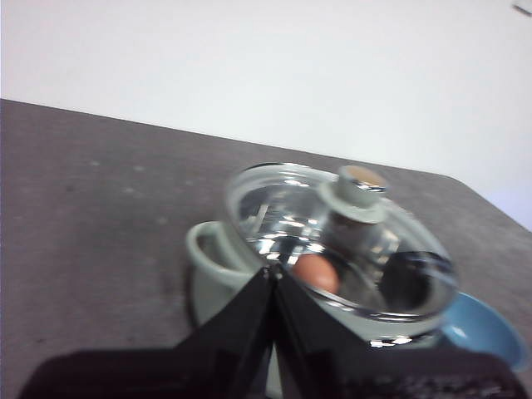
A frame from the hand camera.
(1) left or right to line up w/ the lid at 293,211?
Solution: The lid at 293,211? right.
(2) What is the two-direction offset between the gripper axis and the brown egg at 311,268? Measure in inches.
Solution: You'd move 1.6 inches right and 5.1 inches down.
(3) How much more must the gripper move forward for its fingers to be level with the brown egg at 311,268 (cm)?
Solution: Something like 22.5 centimetres.
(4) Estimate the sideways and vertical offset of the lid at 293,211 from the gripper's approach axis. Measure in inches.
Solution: It's 1.0 inches right and 4.1 inches down.
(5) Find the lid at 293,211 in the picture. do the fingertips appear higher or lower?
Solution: In the picture, the fingertips appear lower than the lid at 293,211.
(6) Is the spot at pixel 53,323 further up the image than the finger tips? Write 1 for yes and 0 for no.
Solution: 0.
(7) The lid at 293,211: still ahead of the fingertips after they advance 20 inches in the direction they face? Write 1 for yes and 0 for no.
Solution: 0
